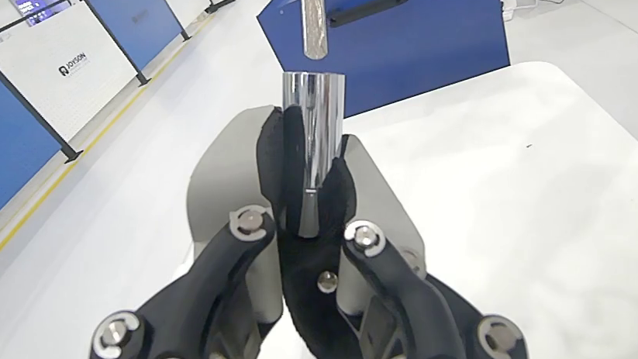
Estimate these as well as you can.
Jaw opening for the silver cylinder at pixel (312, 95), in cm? about 1.6 cm
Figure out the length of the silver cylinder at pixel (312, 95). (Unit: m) about 0.050 m
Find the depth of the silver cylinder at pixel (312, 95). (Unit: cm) about 11.7 cm
